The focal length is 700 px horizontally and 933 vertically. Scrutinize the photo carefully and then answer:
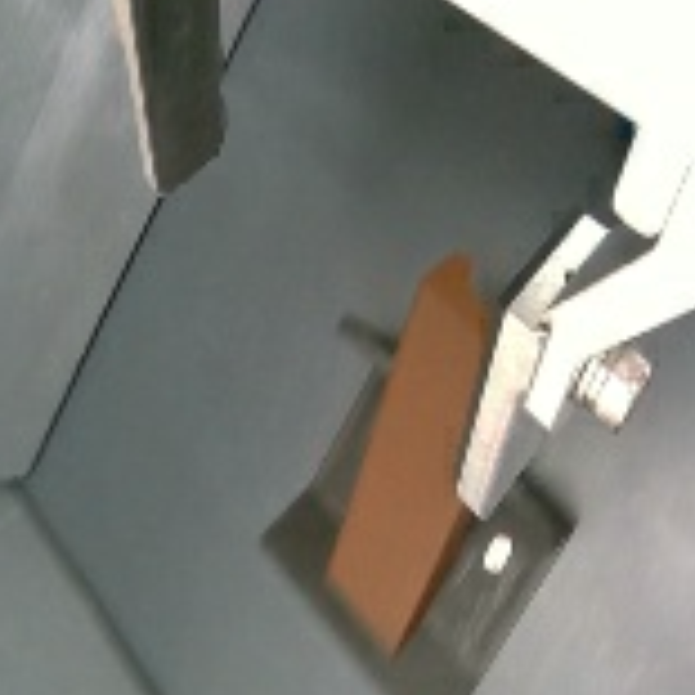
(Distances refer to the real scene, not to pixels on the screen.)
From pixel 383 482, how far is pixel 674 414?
141mm

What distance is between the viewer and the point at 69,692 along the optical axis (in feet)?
1.35

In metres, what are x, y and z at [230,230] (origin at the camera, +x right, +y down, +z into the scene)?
(-0.072, -0.054, 0.434)

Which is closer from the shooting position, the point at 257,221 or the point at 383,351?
the point at 383,351

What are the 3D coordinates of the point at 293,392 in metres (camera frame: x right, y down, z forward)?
(-0.032, 0.020, 0.410)

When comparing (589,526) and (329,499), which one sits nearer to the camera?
(589,526)

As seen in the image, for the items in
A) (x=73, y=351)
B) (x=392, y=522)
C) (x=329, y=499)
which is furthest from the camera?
(x=73, y=351)

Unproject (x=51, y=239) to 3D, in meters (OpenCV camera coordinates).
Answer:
(-0.189, -0.052, 0.438)

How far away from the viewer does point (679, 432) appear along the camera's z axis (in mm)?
338

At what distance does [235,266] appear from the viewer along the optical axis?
431 millimetres

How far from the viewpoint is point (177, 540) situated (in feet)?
1.42

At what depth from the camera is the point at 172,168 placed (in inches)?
6.14

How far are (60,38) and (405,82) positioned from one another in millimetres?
203

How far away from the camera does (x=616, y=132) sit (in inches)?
14.13

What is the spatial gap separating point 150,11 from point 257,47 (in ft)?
1.03

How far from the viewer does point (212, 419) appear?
1.408 ft

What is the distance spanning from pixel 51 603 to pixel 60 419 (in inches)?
3.78

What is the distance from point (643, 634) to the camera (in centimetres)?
33.5

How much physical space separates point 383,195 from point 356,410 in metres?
0.09

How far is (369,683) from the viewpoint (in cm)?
34.4

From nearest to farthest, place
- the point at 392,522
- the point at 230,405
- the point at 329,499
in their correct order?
1. the point at 392,522
2. the point at 329,499
3. the point at 230,405

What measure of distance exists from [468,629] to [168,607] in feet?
0.63

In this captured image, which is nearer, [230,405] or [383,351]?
[383,351]
